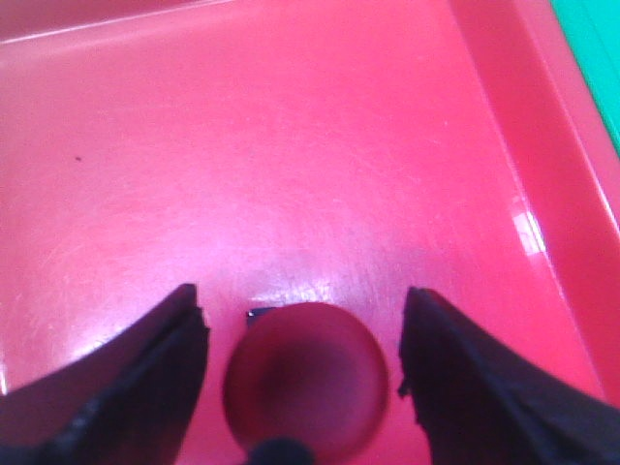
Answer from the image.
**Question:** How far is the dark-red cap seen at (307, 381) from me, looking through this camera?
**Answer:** 10.3 cm

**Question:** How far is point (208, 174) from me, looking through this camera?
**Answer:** 18.8 cm

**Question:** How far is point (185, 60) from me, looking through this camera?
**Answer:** 19.9 cm

